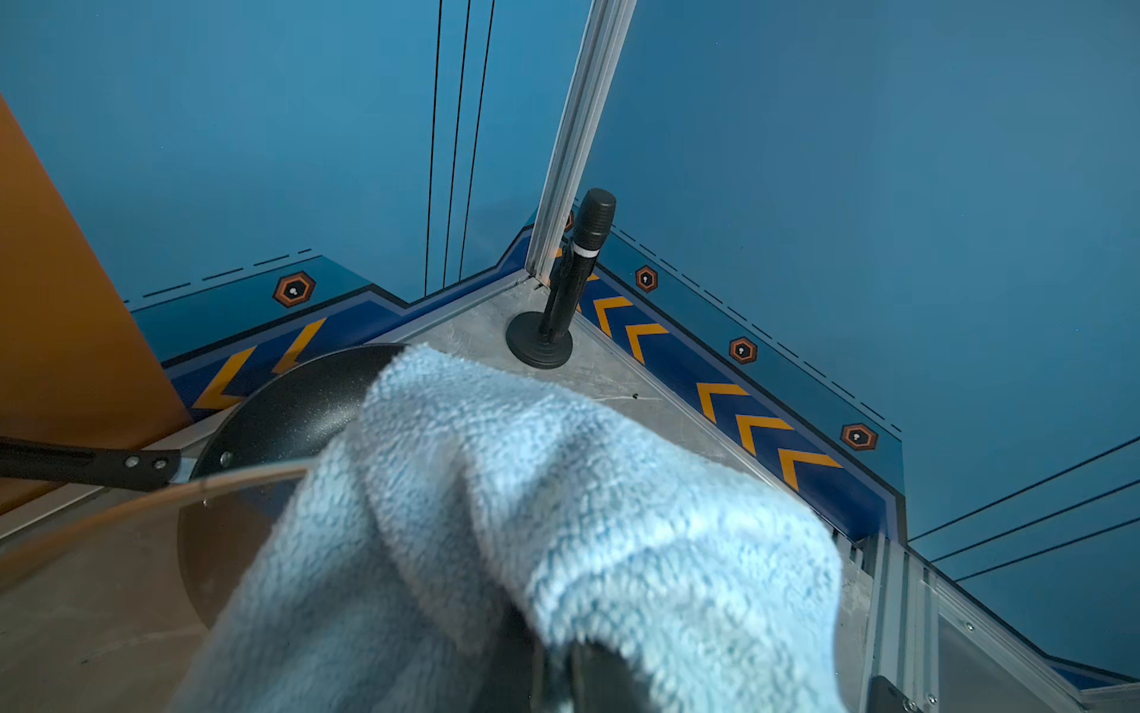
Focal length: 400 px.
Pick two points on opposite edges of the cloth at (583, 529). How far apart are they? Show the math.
True size ≈ 13.4 cm
Edges: (274, 529), (826, 529)
Size in pixels = 826 - 274 = 552 px
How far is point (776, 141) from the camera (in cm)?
51.4
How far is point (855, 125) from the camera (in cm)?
46.0
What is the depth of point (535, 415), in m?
0.10
